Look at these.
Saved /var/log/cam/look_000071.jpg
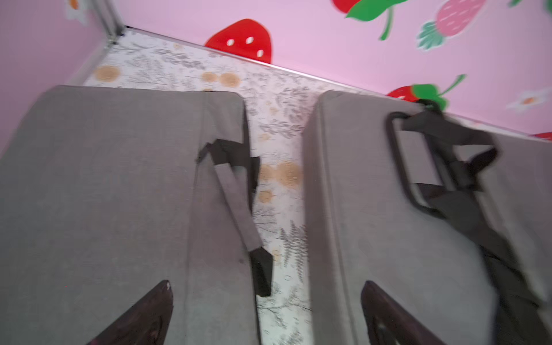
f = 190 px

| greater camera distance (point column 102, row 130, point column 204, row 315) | Point column 102, row 130 |
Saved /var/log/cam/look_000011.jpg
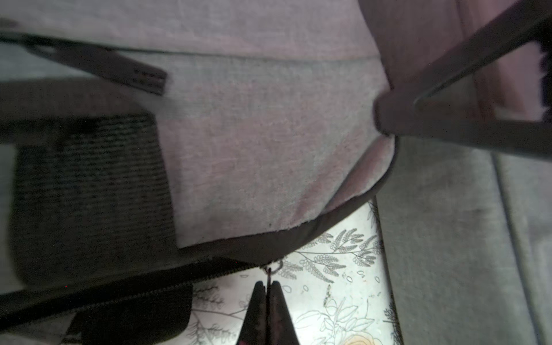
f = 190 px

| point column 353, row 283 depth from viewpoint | 13.2 cm |
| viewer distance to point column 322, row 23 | 9.9 cm |
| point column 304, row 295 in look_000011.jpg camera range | 12.1 cm |
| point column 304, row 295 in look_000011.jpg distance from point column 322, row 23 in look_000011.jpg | 14.6 cm |
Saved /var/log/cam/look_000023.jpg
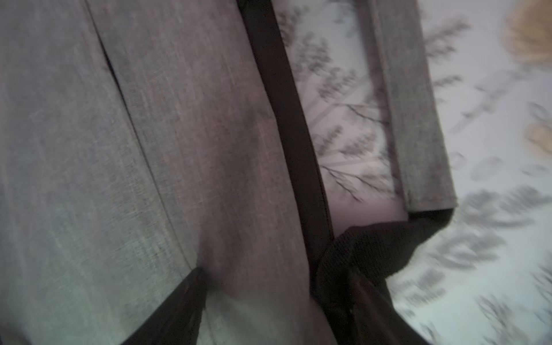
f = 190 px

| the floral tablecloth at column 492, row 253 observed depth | 8.4 cm |
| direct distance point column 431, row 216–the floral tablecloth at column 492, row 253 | 2.7 cm |
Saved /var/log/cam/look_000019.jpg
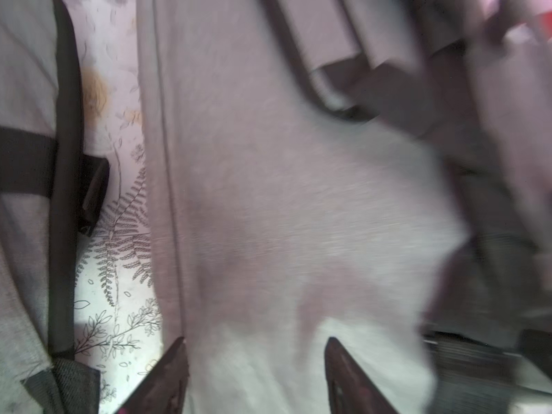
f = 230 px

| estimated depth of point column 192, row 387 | 15.2 cm |
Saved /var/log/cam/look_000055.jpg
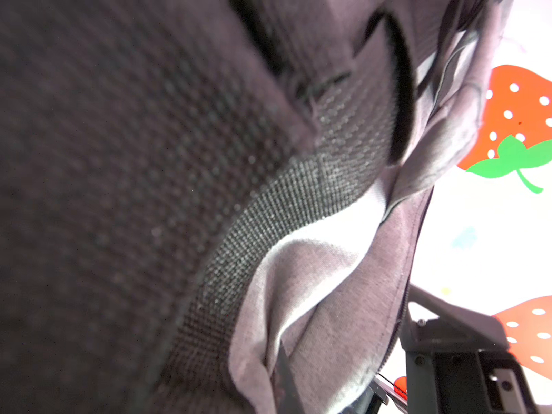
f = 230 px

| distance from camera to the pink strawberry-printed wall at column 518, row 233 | 45.8 cm |
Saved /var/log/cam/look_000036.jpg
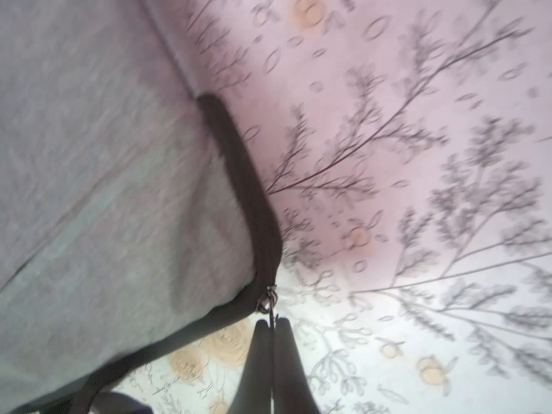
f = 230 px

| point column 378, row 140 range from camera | 10.1 cm |
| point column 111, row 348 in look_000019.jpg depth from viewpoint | 15.9 cm |
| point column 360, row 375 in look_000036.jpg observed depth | 12.1 cm |
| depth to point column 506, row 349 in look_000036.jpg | 10.1 cm |
